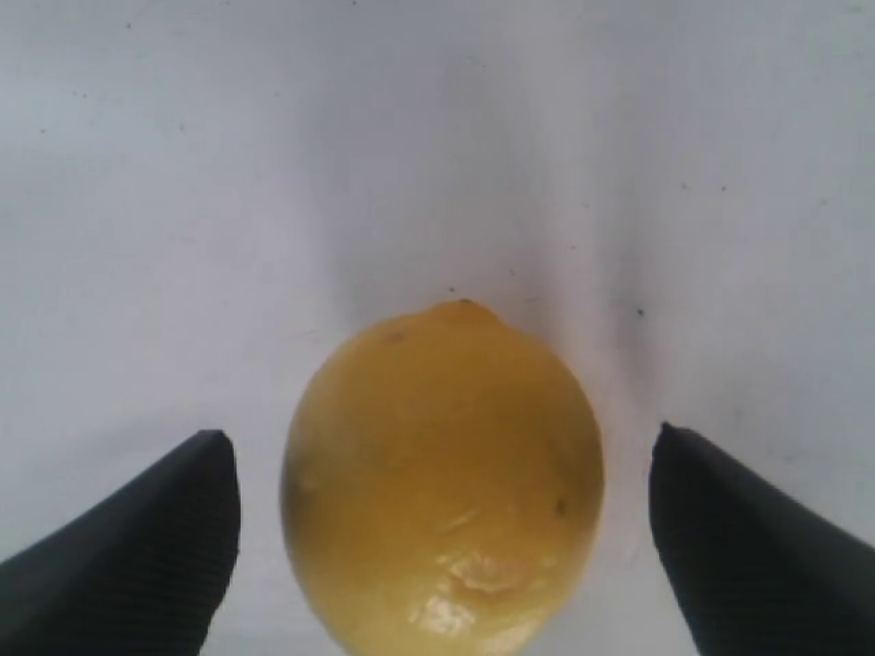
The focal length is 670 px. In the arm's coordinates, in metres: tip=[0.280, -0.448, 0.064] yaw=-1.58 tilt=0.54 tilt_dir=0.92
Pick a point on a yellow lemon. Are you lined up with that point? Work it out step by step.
Yellow lemon: at (446, 479)
Spot straight below the gripper: (444, 477)
Error right in the image ≈ 0.012 m
Error up in the image ≈ 0.008 m
Image right, in the arm's axes = (cos(yaw), sin(yaw)) = (cos(-1.58), sin(-1.58)) = (-0.009, -1.000)
Image up, in the arm's axes = (-sin(yaw), cos(yaw)) = (1.000, -0.009)
Move = error right * image right + error up * image up = 0.012 * (-0.009, -1.000) + 0.008 * (1.000, -0.009) = (0.008, -0.012) m
New position = tip + move = (0.280, -0.448) + (0.008, -0.012) = (0.288, -0.460) m
Length of the move = sqrt(0.008^2 + (-0.012)^2) = 0.014 m
Lined up (within 0.02 m)? 0.014 < 0.02, so yes
